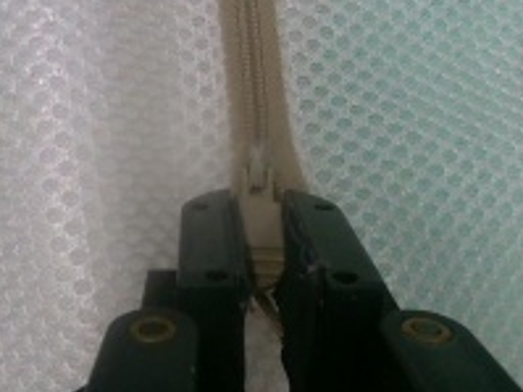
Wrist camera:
I need to know which of pixel (127, 338) and pixel (48, 109) is farther from the camera. Tell me briefly.
I'd go with pixel (48, 109).
Estimate the camera's range to pixel (11, 319). (in cm) Tell me briefly.
Estimated at 12 cm.
Estimate the distance from the camera to pixel (153, 143). (in cm) Tell me briefly.
Roughly 12 cm from the viewpoint.
Between pixel (127, 338) and pixel (48, 109), how far is it? (in cm) Tell me briefly.
Estimated: 8 cm.
Give me the depth of pixel (153, 261). (in cm) Tell me briefly.
Somewhere near 11 cm.
Guess how far pixel (106, 180) is from the lens. (in cm) Tell me briefly.
That's 12 cm.
What depth would a depth sensor at the camera report for pixel (345, 193)? (in cm) Tell me briefly.
13 cm, roughly.
